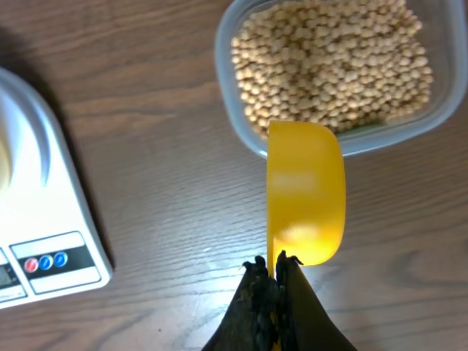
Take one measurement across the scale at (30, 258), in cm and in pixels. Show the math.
Physical span ≈ 19.7 cm
Edge pixels: (33, 89), (33, 301)
Span in pixels = 301 - 89 = 212 px
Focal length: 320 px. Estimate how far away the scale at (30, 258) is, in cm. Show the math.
Distance from the camera = focal length · physical span / span in pixels = 320 · 19.7 / 212 = 29.7 cm
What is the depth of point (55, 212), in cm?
27.3
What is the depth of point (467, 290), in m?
0.316
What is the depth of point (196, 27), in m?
0.267
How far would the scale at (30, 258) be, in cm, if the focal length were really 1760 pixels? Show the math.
Distance from the camera = focal length · physical span / span in pixels = 1760 · 19.7 / 212 = 163.5 cm
